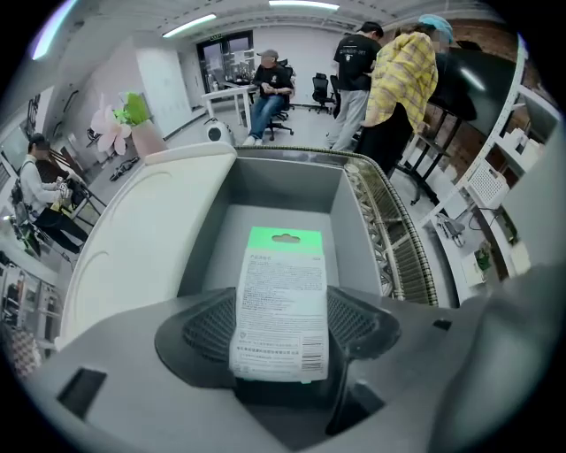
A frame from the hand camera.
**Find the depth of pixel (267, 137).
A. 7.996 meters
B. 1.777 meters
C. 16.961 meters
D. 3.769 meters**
B

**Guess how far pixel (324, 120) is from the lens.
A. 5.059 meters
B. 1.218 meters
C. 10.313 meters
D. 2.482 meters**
D

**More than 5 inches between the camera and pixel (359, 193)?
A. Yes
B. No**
A

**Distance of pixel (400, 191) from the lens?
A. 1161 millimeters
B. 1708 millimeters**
A

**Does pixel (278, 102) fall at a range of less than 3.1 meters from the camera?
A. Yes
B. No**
A

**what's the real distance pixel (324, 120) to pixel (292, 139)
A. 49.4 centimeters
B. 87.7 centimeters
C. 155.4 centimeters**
C

